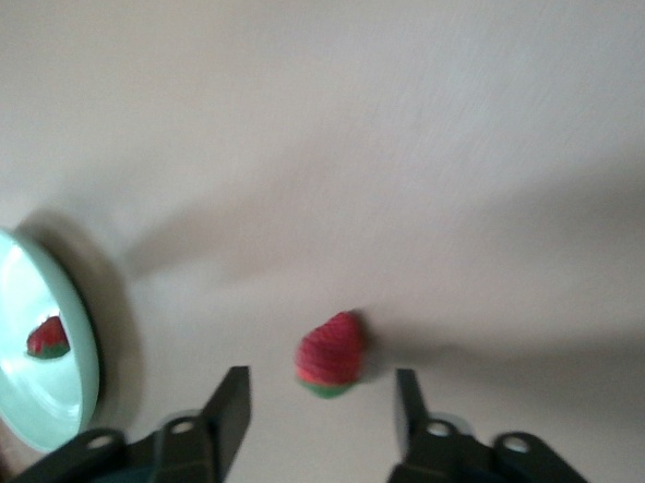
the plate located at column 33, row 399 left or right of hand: left
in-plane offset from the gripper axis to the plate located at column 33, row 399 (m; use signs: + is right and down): -0.28, 0.11
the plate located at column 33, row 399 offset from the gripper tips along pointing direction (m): 0.21
